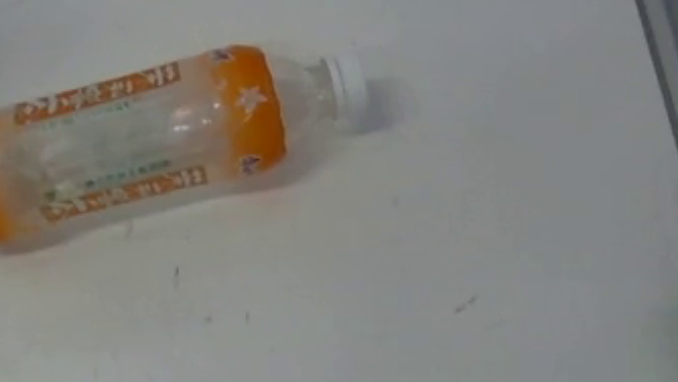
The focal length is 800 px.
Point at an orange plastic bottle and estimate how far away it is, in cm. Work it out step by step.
Location: (25, 169)
Edge pixels: (130, 73), (163, 195)
Size in the image = √((163 - 130)² + (195 - 73)²) = 126 px
Actual size ≈ 6.0 cm
Distance from the camera = focal length · actual size / size in the image = 800 · 6.0 / 126 = 38.1 cm
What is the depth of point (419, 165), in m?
0.419
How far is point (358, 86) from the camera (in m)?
0.388
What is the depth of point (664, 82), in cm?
41.9
